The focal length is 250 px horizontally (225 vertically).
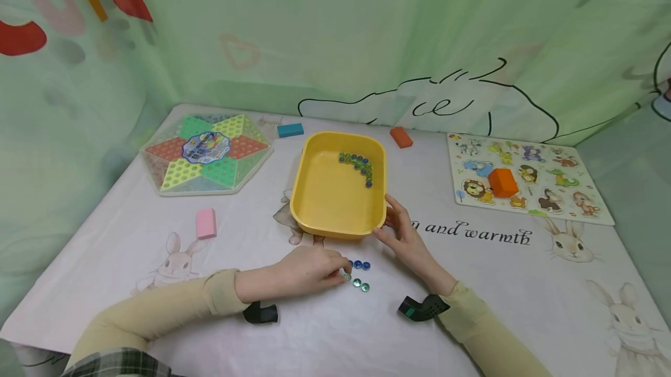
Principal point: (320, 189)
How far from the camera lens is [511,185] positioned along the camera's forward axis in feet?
1.60

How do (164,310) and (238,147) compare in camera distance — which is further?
(238,147)

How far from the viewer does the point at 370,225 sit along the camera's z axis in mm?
460

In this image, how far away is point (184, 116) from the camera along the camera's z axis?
622 mm

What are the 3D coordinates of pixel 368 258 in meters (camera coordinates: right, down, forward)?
(0.084, 0.132, 0.434)

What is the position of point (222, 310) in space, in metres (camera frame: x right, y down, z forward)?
(-0.123, 0.170, 0.317)

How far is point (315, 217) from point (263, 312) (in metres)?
0.19

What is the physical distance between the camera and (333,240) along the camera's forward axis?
45.4 centimetres

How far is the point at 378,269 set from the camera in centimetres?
42.4

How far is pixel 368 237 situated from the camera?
1.492 feet

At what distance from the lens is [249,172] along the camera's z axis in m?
0.54

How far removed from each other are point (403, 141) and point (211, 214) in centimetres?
44.8

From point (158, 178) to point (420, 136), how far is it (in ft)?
1.99

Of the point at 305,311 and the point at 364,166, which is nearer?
the point at 305,311

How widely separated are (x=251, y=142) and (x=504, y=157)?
0.58m

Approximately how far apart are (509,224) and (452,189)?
0.12 metres

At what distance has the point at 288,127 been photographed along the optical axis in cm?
61.5

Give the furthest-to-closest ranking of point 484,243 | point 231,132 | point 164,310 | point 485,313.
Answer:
point 231,132 → point 484,243 → point 485,313 → point 164,310

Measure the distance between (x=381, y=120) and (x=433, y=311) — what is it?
0.46m

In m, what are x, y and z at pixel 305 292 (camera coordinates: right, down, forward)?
(-0.020, 0.155, 0.341)

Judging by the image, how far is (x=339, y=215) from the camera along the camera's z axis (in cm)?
47.4

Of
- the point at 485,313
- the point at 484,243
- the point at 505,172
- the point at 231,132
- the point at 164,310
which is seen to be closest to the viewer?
the point at 164,310

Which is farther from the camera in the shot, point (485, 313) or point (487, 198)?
point (487, 198)
